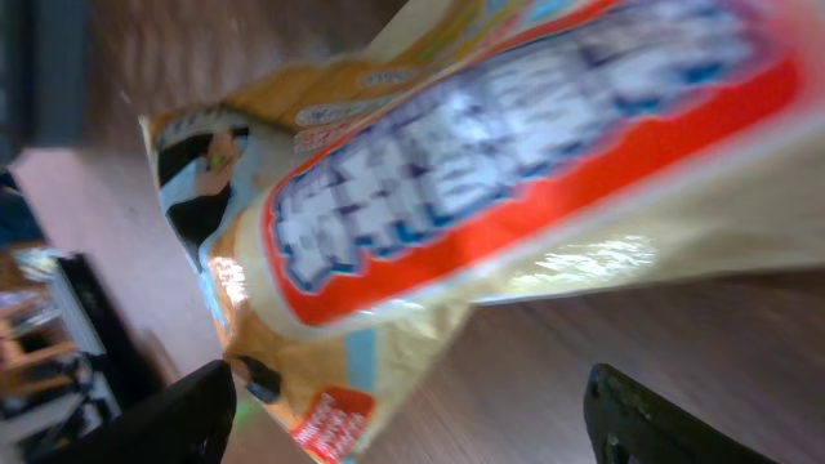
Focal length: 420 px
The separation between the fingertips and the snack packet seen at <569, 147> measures 61 millimetres.
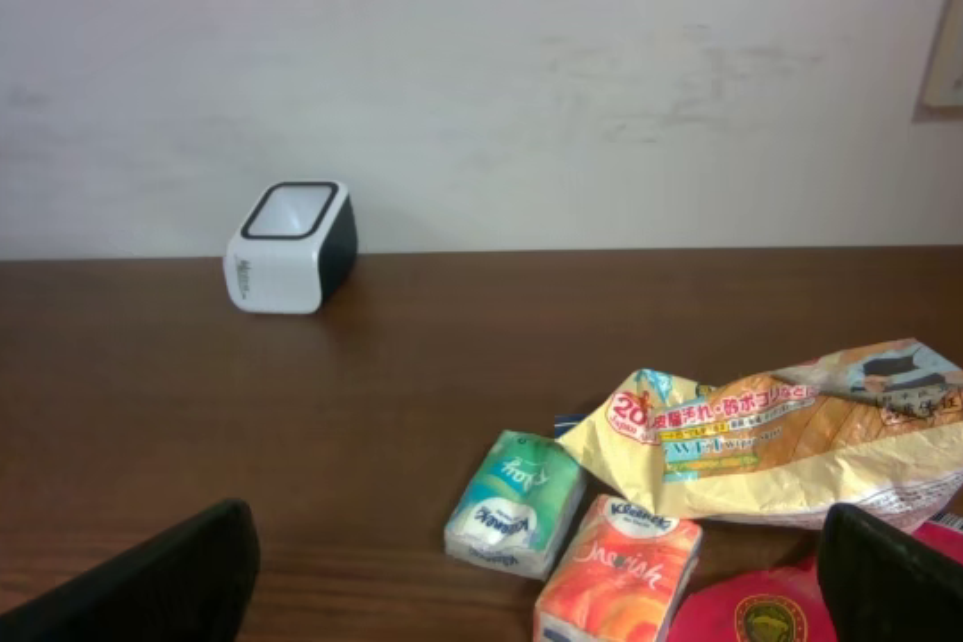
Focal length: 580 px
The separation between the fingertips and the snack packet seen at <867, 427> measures 176 millimetres.
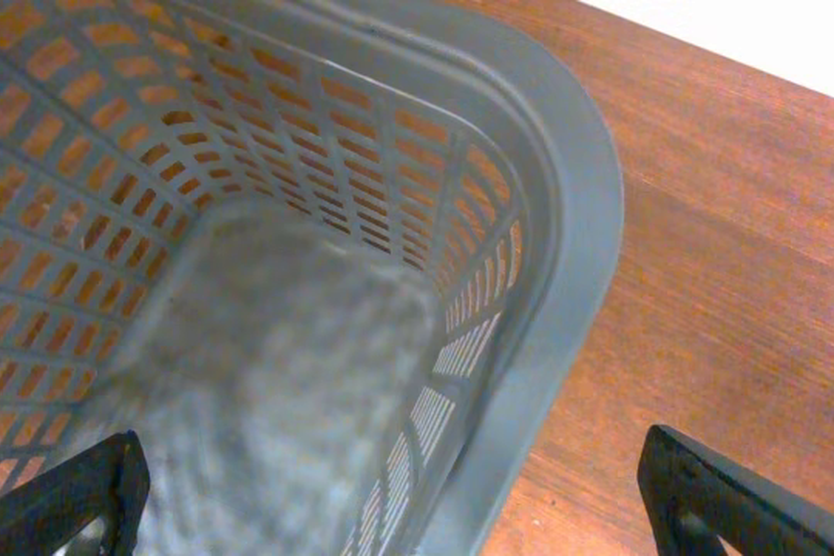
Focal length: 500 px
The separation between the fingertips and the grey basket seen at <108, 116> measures 304 millimetres.
